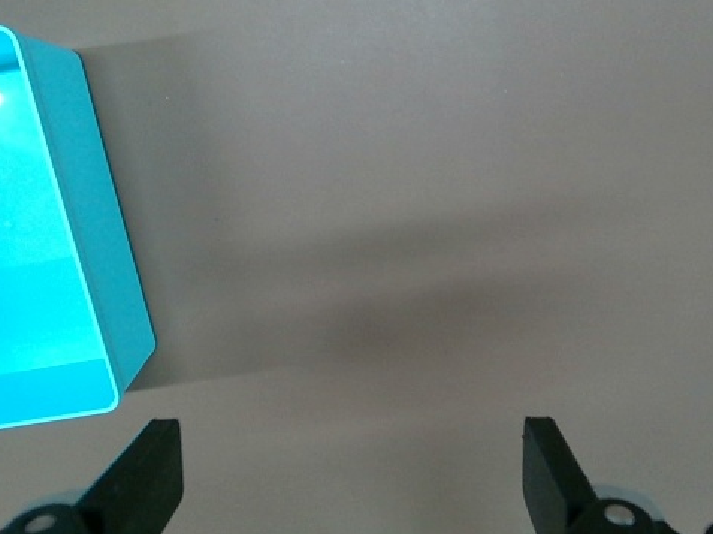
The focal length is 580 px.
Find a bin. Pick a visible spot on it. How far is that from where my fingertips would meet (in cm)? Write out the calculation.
Where the fingertips would meet: pixel (355, 429), depth ≈ 16.4 cm
Bin: pixel (96, 205), depth ≈ 50.8 cm
Forward = object depth − fingertip depth = 50.8 − 16.4 = 34.4 cm
Right of the fingertips ≈ -25.0 cm
Down from the fingertips ≈ -6.6 cm
Straight-line distance = √(forward² + right² + down²) = √(34.4² + (-25.0)² + (-6.6)²) = 43.0 cm
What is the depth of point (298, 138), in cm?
54.0
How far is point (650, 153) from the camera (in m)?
0.536
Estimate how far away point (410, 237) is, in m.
0.557
